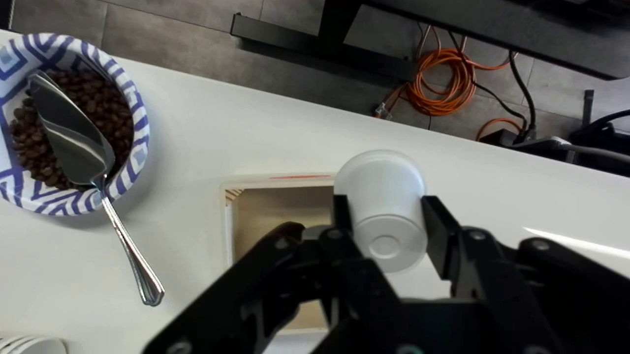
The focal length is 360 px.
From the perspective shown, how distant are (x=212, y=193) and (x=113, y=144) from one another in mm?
96

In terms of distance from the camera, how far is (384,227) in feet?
0.492

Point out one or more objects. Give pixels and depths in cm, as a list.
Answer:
- metal server (78, 142): 31.2 cm
- white coffee pod (383, 209): 15.0 cm

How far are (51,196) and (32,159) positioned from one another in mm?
41

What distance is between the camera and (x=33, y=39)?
0.971 feet

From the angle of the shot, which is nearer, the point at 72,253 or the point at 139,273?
the point at 139,273

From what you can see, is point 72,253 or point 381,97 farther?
point 381,97

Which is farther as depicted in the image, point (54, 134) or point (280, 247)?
point (54, 134)

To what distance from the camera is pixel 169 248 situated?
356 millimetres

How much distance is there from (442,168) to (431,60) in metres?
0.828

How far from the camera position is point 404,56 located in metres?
1.111

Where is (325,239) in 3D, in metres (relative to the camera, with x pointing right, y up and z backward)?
(0.003, -0.021, -0.124)

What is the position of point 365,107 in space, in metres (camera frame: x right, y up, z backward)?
(0.154, 0.224, -1.144)

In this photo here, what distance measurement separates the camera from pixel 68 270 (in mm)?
353

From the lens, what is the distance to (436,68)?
3.666ft

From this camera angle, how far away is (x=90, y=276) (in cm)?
35.5

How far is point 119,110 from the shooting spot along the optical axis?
1.050 ft

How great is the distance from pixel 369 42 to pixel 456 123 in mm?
371
